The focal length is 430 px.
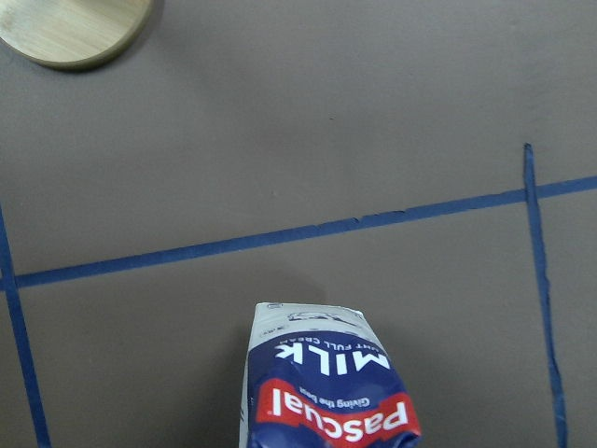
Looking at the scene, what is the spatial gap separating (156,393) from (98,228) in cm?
13.3

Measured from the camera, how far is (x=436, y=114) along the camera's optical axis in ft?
1.073

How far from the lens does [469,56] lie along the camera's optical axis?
0.325 meters

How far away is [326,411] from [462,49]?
27.8 centimetres

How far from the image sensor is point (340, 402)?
0.183 meters

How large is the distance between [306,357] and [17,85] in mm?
292

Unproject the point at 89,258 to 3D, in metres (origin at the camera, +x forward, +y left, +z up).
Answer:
(0.326, 0.157, -0.024)

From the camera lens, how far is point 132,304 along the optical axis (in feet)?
1.077

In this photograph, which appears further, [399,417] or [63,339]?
[63,339]

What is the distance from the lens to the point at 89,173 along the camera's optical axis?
322 mm

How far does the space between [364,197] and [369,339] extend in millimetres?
132

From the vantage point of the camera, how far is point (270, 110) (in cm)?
32.4

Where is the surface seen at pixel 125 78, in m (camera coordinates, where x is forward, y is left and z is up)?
(0.320, 0.128, 0.109)

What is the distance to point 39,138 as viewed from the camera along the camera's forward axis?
32.0cm

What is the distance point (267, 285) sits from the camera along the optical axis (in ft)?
1.083

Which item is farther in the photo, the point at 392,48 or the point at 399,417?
the point at 392,48

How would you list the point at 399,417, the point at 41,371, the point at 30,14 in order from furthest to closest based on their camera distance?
the point at 41,371 > the point at 30,14 > the point at 399,417

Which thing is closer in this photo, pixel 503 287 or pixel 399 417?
pixel 399 417

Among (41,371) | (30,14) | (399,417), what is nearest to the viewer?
(399,417)

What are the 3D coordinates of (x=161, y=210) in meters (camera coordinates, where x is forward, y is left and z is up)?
(0.325, 0.103, 0.012)

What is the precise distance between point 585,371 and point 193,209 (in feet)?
1.086

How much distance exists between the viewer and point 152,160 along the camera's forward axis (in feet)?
1.060

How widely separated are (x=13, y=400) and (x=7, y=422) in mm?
18
